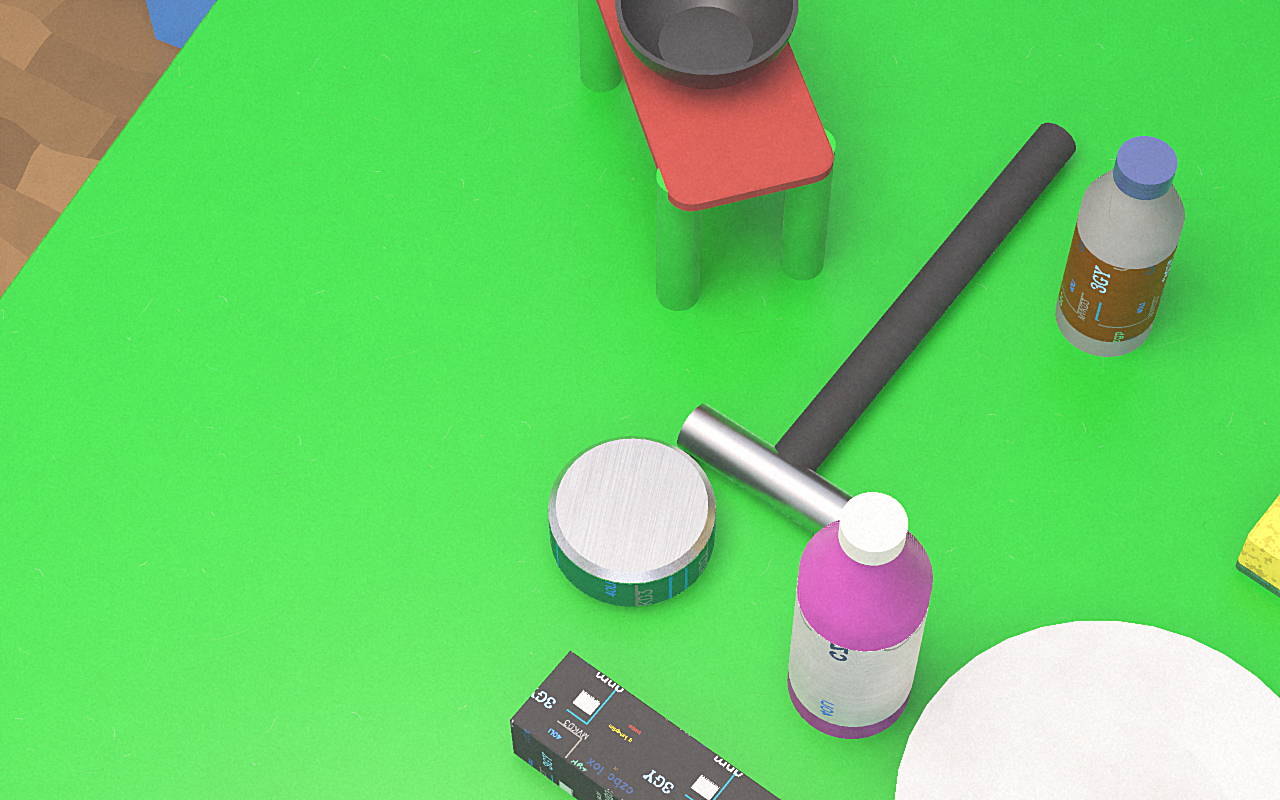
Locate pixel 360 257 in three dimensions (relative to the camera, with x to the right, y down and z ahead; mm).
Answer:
(-154, -79, 1402)

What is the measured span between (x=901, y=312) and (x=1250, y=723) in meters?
0.28

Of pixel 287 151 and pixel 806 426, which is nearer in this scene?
pixel 806 426

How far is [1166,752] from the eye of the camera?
1.24 m

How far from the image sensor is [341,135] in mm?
1446

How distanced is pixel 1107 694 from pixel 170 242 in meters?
0.56

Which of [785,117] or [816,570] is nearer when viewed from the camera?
[816,570]

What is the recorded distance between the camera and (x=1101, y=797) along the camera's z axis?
1232 millimetres

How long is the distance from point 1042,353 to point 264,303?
423 mm

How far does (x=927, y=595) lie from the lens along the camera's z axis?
1.16 metres

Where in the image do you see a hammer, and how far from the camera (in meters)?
(876, 354), 1.338 meters

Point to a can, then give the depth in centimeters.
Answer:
[632,521], 127.6 centimeters

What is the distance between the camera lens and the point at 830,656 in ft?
3.87

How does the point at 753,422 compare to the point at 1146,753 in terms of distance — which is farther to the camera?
the point at 753,422

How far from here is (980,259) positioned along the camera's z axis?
137.7 cm

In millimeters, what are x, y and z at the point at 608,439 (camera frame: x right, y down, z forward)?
(-16, 20, 1305)

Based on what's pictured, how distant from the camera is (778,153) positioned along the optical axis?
51.27 inches

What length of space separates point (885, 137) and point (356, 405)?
34.0 centimetres

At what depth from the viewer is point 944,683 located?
126.8 cm
